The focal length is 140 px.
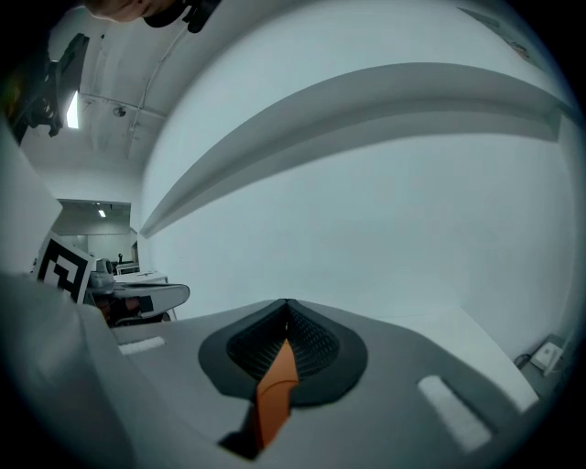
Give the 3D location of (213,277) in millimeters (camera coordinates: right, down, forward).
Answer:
(-501, 287, 789)

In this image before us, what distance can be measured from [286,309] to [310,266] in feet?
1.29

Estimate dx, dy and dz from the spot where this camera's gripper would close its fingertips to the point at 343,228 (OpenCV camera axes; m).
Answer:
(0.172, -0.064, 0.323)

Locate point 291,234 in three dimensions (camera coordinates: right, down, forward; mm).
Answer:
(-4, 8, 520)

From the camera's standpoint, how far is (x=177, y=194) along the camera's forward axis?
911mm

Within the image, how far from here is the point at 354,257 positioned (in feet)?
1.35

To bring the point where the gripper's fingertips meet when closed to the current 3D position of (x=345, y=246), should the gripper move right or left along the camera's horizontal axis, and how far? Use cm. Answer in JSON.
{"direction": "right", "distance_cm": 17.8}

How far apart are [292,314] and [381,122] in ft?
1.97

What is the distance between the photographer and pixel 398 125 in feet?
1.08

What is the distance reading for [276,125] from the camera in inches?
18.28

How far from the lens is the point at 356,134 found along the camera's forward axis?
0.40 meters

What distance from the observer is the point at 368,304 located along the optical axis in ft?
1.27

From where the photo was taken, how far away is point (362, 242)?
0.40 m

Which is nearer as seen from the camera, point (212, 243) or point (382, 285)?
point (382, 285)

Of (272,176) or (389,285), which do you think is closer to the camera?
(389,285)

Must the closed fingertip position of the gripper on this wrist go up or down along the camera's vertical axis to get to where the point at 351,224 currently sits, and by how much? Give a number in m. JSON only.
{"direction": "up", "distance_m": 0.076}

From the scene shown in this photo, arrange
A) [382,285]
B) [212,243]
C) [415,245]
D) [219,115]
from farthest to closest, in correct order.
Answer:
[212,243]
[219,115]
[382,285]
[415,245]

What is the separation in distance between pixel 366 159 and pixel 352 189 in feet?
0.37

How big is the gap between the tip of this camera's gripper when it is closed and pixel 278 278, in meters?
0.47

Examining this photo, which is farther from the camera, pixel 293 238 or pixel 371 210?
pixel 293 238

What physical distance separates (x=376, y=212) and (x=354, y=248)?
13.0 centimetres

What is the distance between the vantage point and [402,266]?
34.3cm

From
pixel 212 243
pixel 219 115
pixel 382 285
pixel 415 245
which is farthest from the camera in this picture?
pixel 212 243

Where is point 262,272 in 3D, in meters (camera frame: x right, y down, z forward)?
(-0.134, 0.180, 0.591)

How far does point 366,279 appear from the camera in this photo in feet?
1.29

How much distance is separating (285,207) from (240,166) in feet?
1.23

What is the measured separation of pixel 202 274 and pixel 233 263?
395 mm
